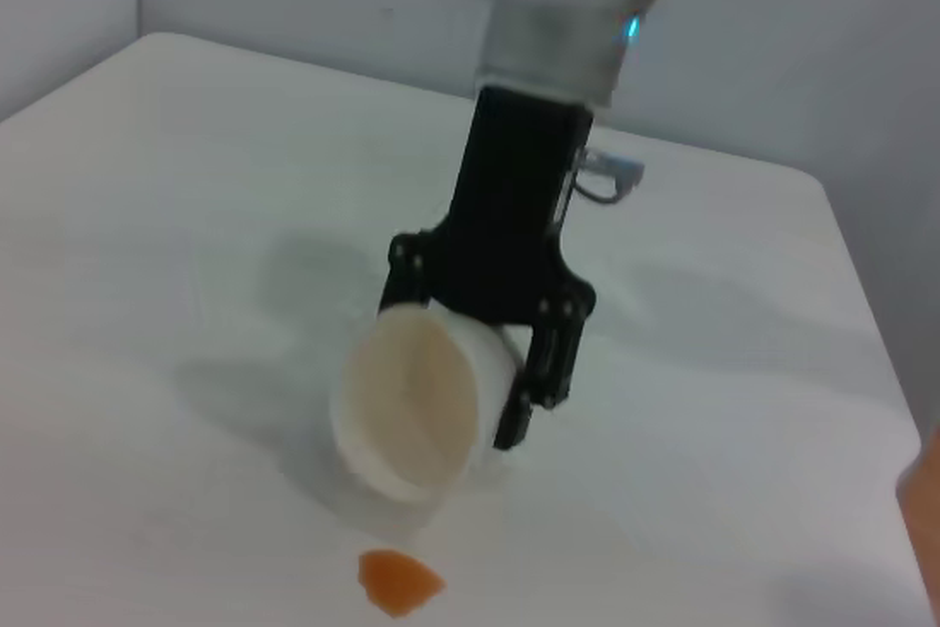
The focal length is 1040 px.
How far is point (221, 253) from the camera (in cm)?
60.8
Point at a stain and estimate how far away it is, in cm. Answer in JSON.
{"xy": [397, 581], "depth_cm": 40.7}
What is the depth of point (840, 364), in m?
0.615
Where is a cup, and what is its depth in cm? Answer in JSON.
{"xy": [411, 402], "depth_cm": 43.5}
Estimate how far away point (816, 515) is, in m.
0.487
